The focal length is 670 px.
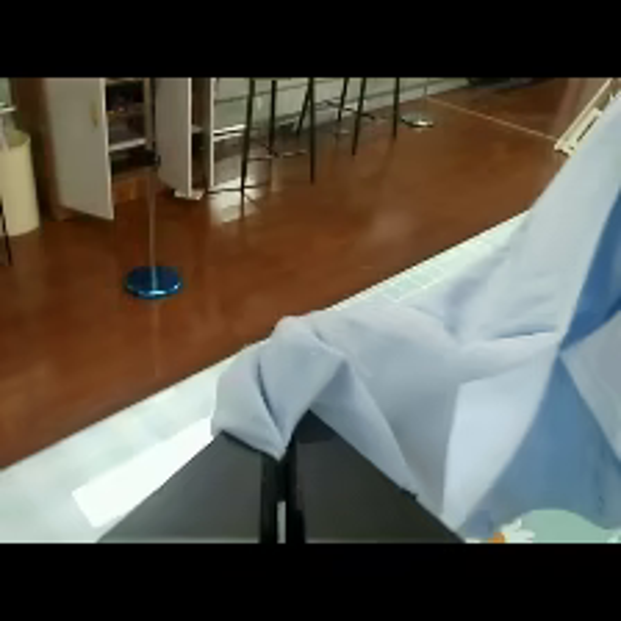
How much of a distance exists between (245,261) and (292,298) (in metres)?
0.288

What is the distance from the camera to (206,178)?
300.9 cm

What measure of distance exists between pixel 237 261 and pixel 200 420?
63.28 inches

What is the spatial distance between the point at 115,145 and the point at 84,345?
0.997m

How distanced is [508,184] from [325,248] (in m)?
1.307

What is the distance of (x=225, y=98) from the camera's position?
3.027 metres

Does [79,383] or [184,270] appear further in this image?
[184,270]

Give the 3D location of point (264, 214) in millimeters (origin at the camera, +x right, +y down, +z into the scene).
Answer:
(-107, -468, 2936)

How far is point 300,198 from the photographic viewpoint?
3105 mm

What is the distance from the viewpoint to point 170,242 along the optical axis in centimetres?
264.7

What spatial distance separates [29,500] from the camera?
0.862 metres

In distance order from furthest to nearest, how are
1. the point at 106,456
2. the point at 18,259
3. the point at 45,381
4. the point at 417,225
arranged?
the point at 417,225 > the point at 18,259 > the point at 45,381 > the point at 106,456

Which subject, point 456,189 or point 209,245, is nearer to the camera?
point 209,245

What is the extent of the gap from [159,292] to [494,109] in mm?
3130

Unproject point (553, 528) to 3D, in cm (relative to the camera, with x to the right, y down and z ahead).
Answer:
(36.3, 28.5, 91.5)

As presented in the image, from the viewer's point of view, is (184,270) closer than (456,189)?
Yes

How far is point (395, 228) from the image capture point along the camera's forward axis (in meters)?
2.928

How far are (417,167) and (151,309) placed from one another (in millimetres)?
1865

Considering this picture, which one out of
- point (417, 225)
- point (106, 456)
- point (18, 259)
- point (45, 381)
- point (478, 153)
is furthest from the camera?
point (478, 153)

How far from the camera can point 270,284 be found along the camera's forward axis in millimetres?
2479

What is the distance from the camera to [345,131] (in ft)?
12.801

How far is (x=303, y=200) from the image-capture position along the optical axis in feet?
10.096

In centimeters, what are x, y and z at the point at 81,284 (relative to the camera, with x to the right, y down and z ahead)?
(-73.2, -13.0, 235.1)
